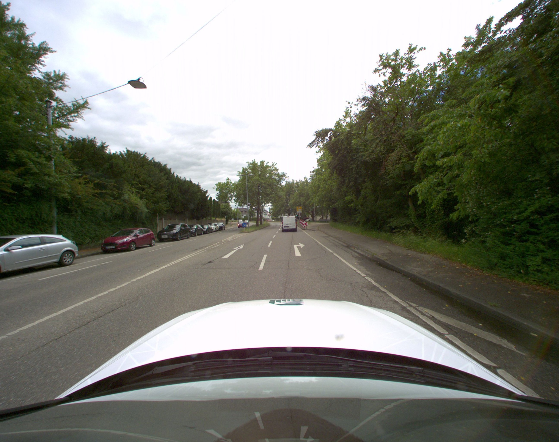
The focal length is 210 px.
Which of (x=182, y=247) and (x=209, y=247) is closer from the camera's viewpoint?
(x=209, y=247)

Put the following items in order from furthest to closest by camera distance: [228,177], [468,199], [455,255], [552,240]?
[228,177] > [455,255] > [468,199] > [552,240]

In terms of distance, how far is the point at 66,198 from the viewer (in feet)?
40.3

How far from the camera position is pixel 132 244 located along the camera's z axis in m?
13.5

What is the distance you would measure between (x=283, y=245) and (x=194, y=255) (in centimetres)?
484

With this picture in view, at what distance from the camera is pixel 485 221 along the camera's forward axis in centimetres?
560

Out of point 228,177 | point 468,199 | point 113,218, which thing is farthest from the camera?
point 228,177

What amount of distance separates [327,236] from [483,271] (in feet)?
41.2

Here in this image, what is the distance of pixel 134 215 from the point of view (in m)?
18.1

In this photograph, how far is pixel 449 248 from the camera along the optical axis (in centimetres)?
716

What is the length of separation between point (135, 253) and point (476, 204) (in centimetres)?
1528

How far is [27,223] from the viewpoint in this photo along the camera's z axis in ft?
34.4

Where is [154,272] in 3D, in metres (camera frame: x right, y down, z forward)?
(-4.12, 1.64, 6.66)

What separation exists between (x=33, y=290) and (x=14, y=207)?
26.7 feet

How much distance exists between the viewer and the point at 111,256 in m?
11.3

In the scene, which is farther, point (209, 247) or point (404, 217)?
point (209, 247)

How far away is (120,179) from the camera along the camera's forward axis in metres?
16.4

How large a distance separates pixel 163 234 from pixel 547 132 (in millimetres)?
22657

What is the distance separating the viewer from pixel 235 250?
429 inches

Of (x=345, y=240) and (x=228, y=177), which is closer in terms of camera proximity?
(x=345, y=240)

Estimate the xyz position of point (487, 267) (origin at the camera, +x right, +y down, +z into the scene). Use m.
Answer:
(5.45, 1.26, 5.59)

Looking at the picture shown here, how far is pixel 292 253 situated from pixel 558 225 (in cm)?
751

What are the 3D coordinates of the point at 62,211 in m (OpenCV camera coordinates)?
(-13.18, -0.49, 12.45)
